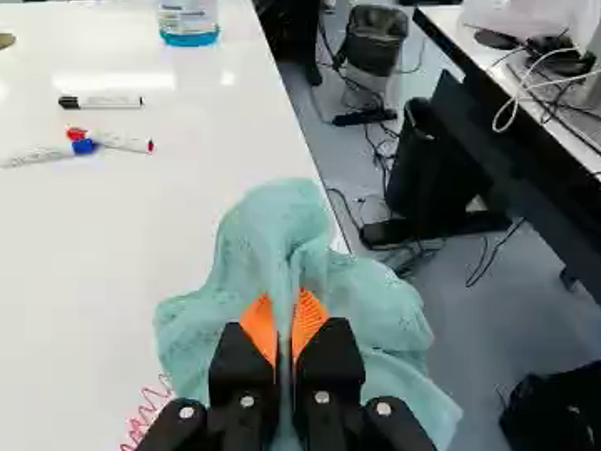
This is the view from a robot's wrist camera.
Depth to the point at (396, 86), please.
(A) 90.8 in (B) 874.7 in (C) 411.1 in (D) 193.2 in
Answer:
A
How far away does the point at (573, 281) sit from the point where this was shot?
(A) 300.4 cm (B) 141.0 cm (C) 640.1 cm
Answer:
B
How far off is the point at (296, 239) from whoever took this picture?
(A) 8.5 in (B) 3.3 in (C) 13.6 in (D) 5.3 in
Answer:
A
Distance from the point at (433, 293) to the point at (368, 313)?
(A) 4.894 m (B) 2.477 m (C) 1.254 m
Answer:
C
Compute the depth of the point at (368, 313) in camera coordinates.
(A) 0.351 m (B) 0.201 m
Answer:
B
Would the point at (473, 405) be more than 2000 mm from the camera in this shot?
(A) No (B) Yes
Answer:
A
